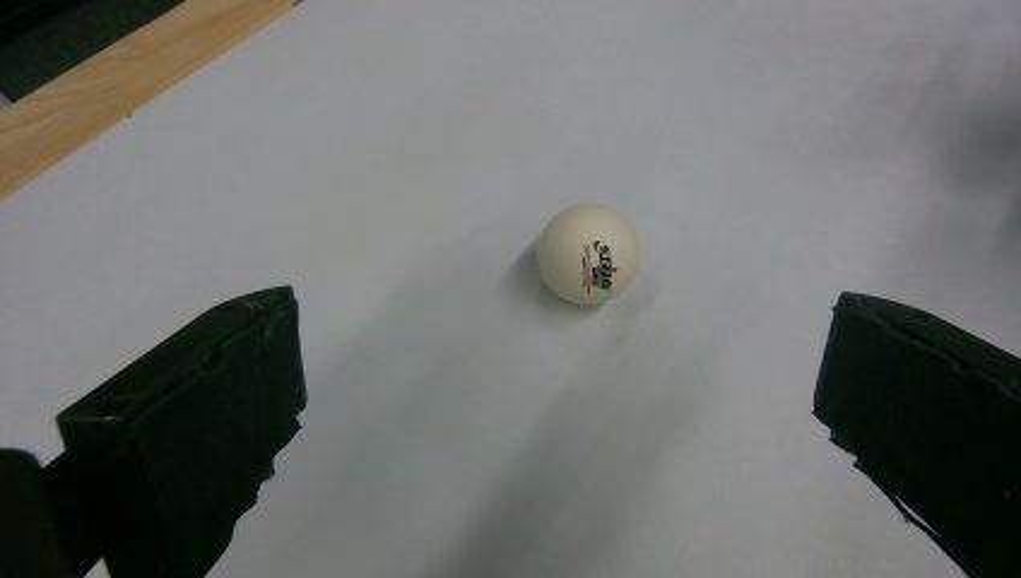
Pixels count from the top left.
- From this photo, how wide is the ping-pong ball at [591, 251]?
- 3.9 cm
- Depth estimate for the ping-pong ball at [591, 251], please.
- 19.0 cm
